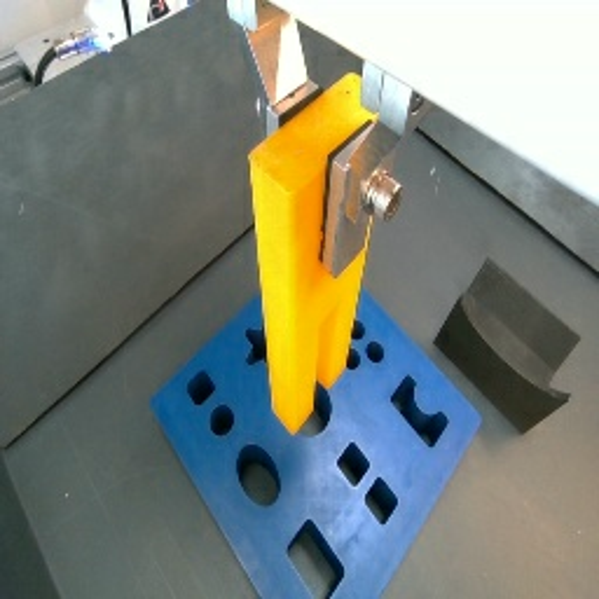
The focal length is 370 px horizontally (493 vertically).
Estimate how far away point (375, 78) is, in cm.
10.4
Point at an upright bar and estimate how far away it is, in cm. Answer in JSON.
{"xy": [305, 258], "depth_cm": 13.7}
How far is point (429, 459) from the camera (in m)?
0.33
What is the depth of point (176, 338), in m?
0.43
